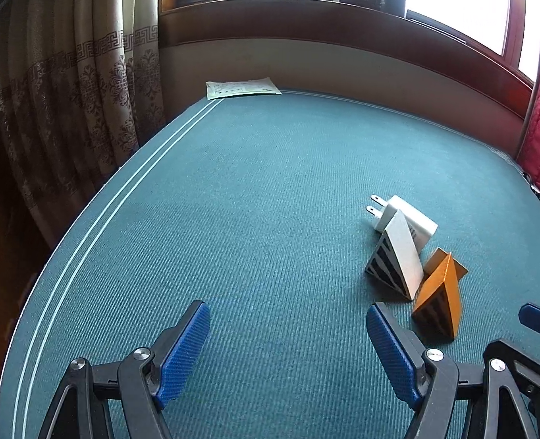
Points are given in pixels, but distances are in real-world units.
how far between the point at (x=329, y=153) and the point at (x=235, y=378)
24.9 centimetres
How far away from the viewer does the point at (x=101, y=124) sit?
51.1 centimetres
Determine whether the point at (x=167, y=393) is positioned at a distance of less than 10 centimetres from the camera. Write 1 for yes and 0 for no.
1
